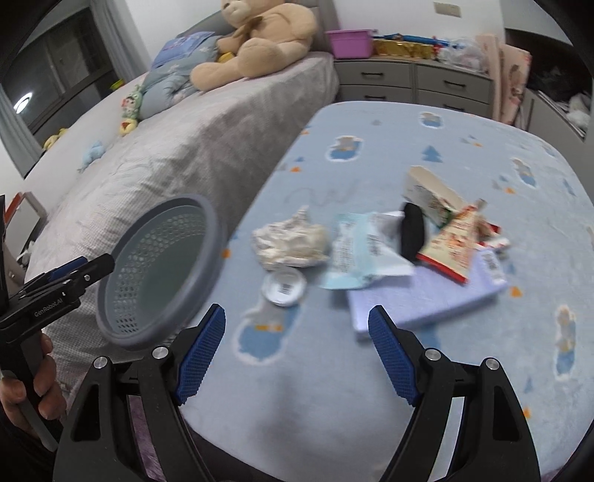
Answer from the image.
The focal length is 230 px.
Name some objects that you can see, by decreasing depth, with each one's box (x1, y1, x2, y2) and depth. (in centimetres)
- gray drawer cabinet: [339, 85, 413, 103]; 110.5 cm
- gray drawer cabinet: [418, 90, 490, 117]; 91.0 cm
- gray drawer cabinet: [335, 62, 412, 88]; 88.9 cm
- bed: [27, 0, 338, 394]; 56.3 cm
- round white lid: [262, 267, 307, 307]; 22.8 cm
- white cardboard box: [404, 166, 467, 228]; 21.7 cm
- crumpled white tissue: [252, 206, 329, 270]; 21.1 cm
- black oval object: [400, 203, 426, 263]; 19.2 cm
- light blue plastic wrapper: [320, 212, 414, 290]; 17.8 cm
- red snack wrapper: [417, 200, 484, 283]; 16.1 cm

